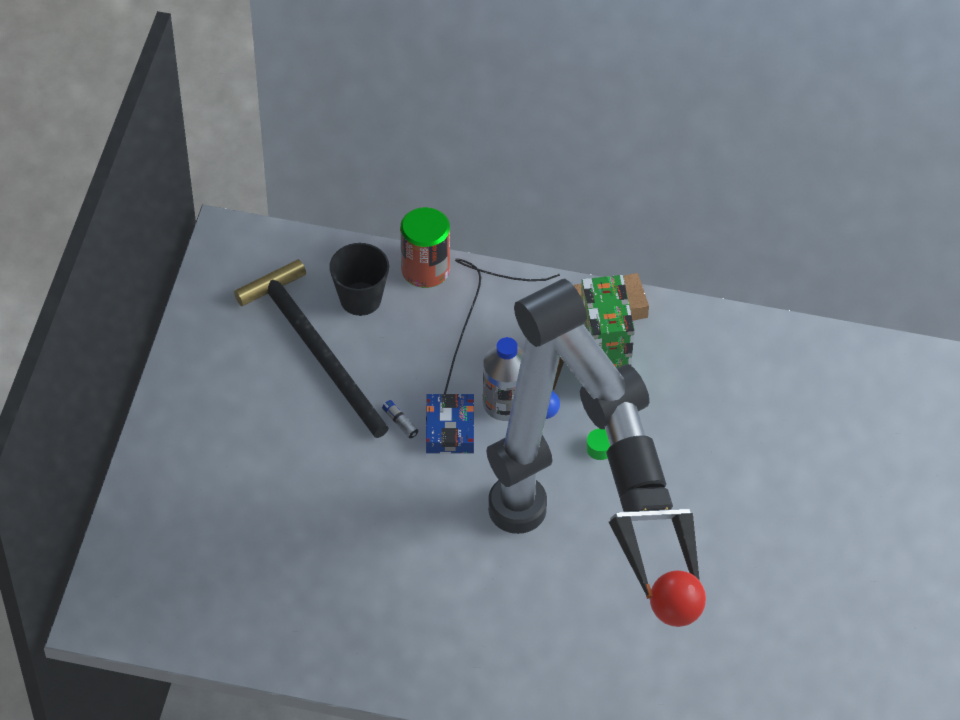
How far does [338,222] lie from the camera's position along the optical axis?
15.790ft

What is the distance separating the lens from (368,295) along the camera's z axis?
161.63 inches

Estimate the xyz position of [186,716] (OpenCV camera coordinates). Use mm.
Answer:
(-501, 609, 4755)

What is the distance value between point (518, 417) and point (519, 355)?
0.919 feet

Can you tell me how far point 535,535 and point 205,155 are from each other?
1773 mm

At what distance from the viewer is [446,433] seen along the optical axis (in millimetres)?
4004

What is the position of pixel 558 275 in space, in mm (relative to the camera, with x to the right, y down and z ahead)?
(118, -128, 4203)

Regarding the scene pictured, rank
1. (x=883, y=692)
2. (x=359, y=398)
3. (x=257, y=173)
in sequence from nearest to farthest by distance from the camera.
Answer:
1. (x=883, y=692)
2. (x=359, y=398)
3. (x=257, y=173)

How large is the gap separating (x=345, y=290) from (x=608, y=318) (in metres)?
0.410

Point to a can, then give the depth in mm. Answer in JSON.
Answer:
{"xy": [425, 247], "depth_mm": 4104}

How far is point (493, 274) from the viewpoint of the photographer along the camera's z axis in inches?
165.47

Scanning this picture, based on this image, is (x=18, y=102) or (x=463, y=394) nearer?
(x=463, y=394)

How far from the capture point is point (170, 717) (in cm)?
475.4

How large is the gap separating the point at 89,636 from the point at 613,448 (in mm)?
793

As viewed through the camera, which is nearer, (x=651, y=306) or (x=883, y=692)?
(x=883, y=692)

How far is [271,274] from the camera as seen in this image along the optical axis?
417.0 cm

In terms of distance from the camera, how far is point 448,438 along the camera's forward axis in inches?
157.42

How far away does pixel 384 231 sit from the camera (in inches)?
189.16

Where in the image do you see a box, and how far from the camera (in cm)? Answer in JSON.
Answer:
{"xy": [450, 423], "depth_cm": 401.4}
